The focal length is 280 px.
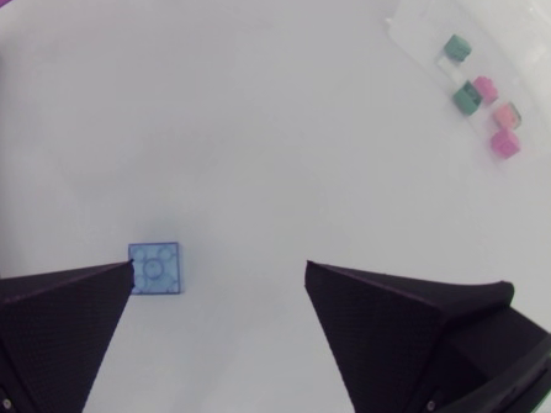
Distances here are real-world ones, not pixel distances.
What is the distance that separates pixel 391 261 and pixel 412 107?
0.522 ft

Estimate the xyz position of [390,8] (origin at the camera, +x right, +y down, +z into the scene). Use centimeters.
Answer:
(18.8, -28.7, 31.7)

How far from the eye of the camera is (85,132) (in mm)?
181

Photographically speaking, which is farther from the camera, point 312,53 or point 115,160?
point 312,53

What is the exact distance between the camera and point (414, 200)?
0.222 m

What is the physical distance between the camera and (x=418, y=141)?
242mm

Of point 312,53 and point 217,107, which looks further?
point 312,53

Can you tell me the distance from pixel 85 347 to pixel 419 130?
0.296 meters

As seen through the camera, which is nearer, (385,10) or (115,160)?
(115,160)

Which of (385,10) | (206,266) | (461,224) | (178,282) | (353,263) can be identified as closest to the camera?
(178,282)

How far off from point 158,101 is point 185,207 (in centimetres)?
9.3

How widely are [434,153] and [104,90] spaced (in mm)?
312

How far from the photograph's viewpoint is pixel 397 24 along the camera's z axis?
278 millimetres

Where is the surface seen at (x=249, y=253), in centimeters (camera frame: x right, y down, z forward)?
(-1.7, 3.1, 18.3)

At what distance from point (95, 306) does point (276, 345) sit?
5.24 inches

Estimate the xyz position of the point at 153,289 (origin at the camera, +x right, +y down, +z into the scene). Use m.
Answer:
(-0.069, 0.049, 0.146)

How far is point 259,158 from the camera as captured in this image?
0.665 feet

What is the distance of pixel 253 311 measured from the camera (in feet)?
0.568

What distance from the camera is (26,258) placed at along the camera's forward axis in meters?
0.145

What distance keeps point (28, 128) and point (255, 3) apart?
274 mm

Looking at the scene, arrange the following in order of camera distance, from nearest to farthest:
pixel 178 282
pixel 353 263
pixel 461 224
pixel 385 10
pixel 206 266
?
pixel 178 282, pixel 206 266, pixel 353 263, pixel 461 224, pixel 385 10

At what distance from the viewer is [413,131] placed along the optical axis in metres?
0.244

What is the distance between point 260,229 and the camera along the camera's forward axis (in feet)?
0.619
